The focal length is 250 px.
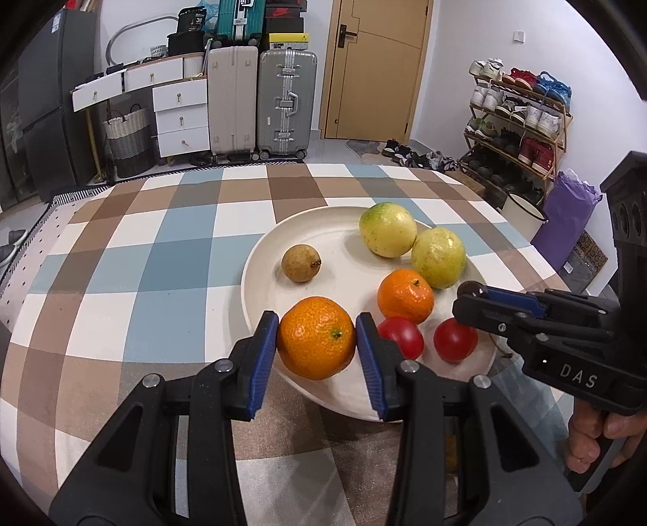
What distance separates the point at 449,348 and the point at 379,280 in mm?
103

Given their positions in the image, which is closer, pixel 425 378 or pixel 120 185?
pixel 425 378

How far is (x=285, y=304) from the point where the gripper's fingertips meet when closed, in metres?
0.087

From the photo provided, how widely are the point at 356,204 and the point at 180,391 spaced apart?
342mm

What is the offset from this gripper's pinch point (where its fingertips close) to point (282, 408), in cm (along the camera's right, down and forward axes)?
(-2.4, 7.2, 1.7)

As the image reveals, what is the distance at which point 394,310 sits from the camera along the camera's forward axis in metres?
0.190

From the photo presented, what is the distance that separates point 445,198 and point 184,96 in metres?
1.802

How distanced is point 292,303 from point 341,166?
0.346m

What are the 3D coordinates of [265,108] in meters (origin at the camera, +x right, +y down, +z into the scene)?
(-0.381, -1.080, 1.601)

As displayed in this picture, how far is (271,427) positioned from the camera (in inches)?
5.33

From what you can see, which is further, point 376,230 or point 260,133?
point 260,133

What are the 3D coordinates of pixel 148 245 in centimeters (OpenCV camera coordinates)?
(-20.4, -1.0, 25.2)

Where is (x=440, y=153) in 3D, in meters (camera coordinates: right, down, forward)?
(1.308, -1.050, 2.236)

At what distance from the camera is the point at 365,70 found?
223.7 cm

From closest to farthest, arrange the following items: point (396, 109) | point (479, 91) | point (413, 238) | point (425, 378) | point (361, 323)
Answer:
point (425, 378) → point (361, 323) → point (413, 238) → point (479, 91) → point (396, 109)

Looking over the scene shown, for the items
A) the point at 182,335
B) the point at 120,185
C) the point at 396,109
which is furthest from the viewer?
the point at 396,109

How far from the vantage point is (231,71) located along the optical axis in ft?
4.391

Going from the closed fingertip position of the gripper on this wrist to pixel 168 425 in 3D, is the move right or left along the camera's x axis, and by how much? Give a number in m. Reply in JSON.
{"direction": "left", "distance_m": 0.045}

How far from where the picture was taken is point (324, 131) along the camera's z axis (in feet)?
8.566

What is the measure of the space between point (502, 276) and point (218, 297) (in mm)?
357

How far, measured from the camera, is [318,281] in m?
0.236

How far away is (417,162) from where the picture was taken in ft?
6.820

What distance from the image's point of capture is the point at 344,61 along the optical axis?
2.113 metres

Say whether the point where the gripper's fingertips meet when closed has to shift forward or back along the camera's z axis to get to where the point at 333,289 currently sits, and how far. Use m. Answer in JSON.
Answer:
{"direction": "forward", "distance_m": 0.102}

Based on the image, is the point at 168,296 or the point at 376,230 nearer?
the point at 168,296

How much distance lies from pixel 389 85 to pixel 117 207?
3127 millimetres

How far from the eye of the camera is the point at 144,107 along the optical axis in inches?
55.36
